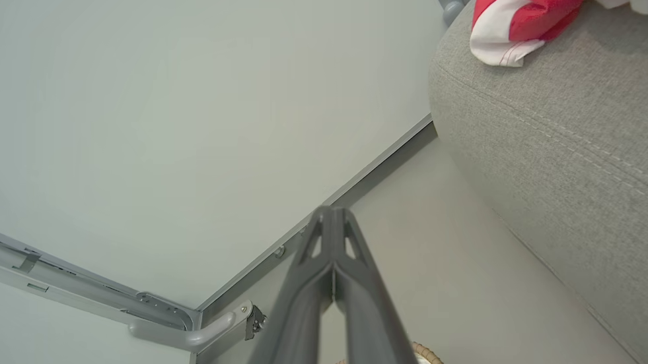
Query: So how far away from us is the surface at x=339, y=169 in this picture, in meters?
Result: approx. 0.739 metres
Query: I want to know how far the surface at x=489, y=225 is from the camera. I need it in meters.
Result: approx. 0.552 metres
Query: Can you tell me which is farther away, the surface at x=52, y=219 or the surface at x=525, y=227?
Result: the surface at x=52, y=219
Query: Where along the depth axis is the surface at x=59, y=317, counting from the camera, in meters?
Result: approx. 0.617 metres
